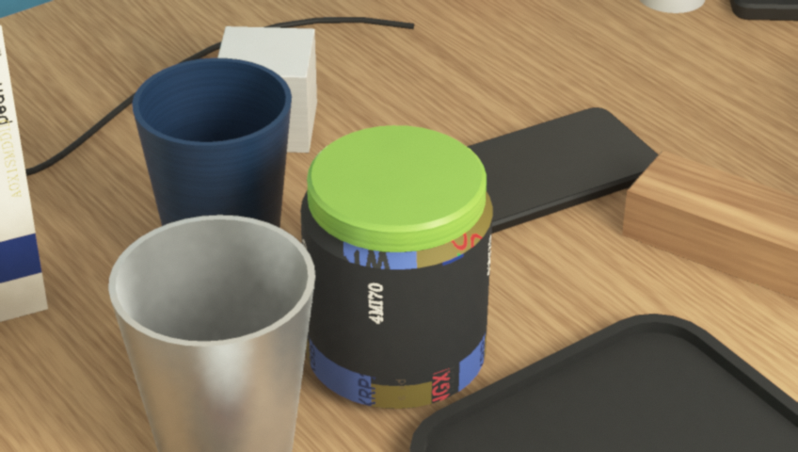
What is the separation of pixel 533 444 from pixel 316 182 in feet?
0.518

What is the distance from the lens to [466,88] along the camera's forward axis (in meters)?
1.015

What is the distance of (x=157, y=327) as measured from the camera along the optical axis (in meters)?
0.751

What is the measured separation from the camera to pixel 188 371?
2.253 feet

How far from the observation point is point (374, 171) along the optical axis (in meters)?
0.756

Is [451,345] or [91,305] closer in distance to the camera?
[451,345]

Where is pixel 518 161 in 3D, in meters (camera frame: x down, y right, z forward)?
(-0.036, 0.068, 0.940)

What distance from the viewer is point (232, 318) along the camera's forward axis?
768 mm

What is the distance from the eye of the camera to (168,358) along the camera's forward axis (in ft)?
2.245

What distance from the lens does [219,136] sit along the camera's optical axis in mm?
865

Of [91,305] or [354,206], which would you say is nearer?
[354,206]

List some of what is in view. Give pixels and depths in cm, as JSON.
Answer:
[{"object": "jar", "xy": [397, 266], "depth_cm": 73.2}]

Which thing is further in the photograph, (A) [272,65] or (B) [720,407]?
(A) [272,65]

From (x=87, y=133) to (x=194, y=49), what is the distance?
4.41 inches

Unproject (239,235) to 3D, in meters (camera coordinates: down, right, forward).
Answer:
(0.004, -0.072, 0.745)

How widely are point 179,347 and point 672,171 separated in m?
0.329

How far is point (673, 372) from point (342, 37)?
36.0 centimetres

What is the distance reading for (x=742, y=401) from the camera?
0.793m
